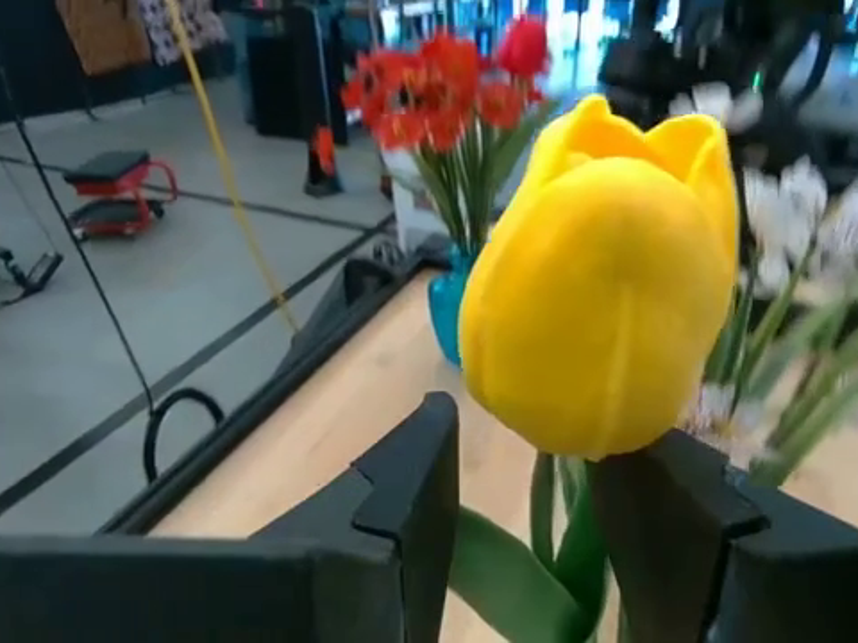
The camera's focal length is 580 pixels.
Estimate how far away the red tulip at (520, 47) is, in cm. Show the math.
Actual size ≈ 3.5 cm
Endpoints: (499, 47), (546, 47)
Size in pixels = 546 - 499 = 47 px
Distance = focal length * actual size / size in pixels = 580 * 3.5 / 47 = 43.2 cm
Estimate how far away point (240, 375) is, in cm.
203.0
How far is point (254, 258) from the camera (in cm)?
281.8
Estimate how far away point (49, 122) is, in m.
4.867
